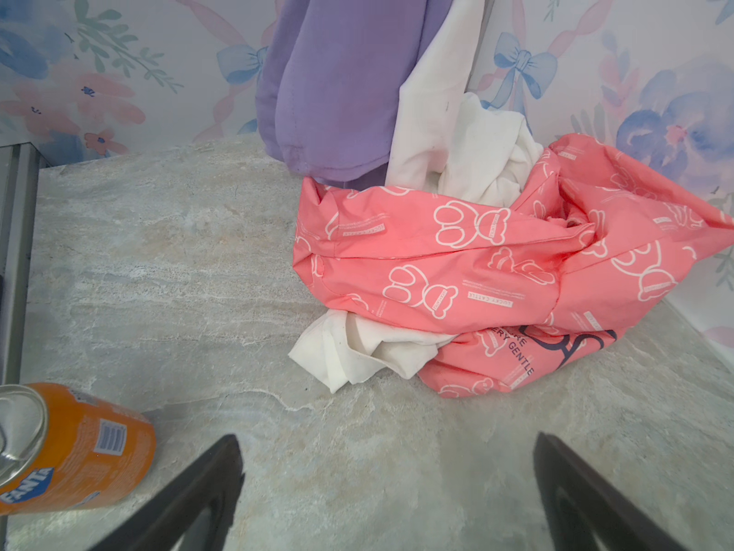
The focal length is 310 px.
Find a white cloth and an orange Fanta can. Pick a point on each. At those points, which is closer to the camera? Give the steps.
White cloth: at (346, 345), depth ≈ 26.1 cm
Orange Fanta can: at (62, 448), depth ≈ 17.5 cm
Comparison: 17.5 < 26.1
Closer: orange Fanta can
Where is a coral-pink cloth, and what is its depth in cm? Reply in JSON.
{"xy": [539, 276], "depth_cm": 29.1}
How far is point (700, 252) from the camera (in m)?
0.276
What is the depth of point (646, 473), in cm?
30.4
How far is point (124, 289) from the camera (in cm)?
33.6
